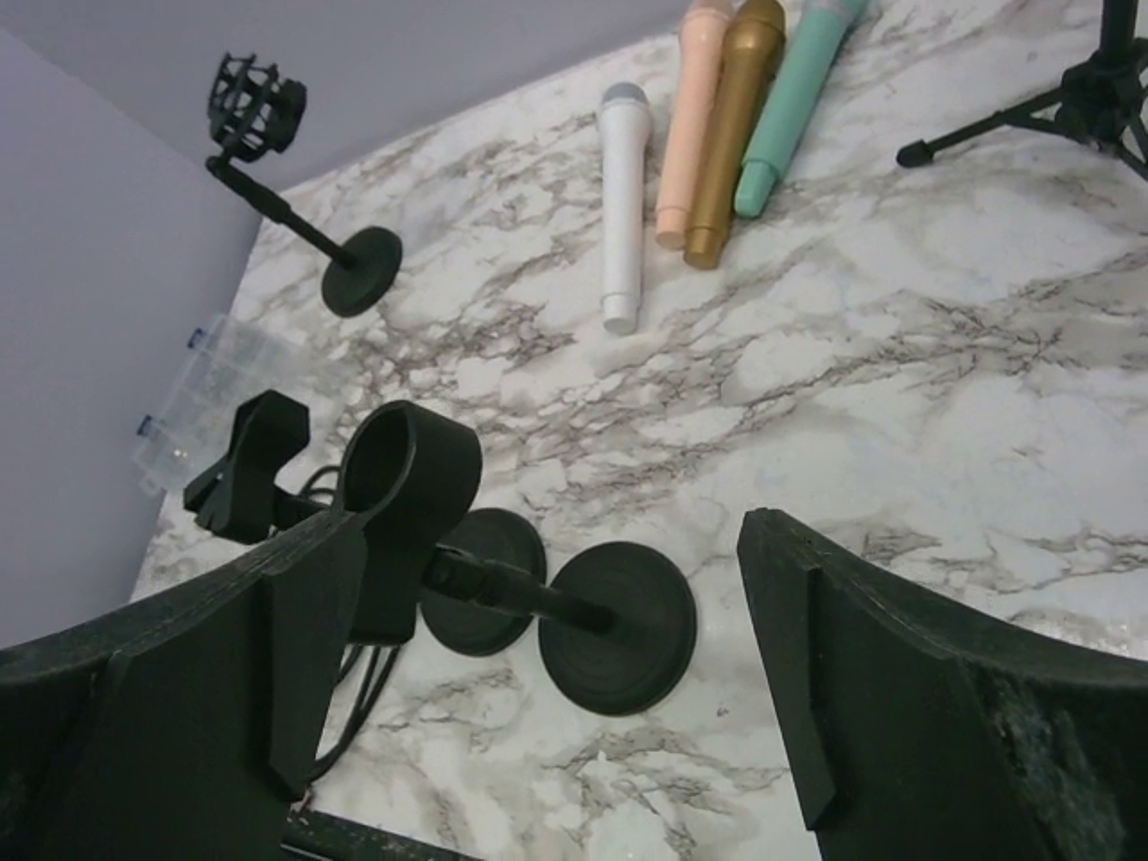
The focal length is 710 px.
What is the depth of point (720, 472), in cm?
46.5
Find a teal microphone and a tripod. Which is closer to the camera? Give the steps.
Teal microphone: pixel (815, 52), depth ~ 51.9 cm
Tripod: pixel (1098, 99), depth ~ 35.8 cm
Depths: 35.8 < 51.9
Closer: tripod
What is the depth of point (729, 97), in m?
0.55
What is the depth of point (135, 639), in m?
0.08
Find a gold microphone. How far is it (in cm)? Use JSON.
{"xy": [756, 36], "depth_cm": 54.6}
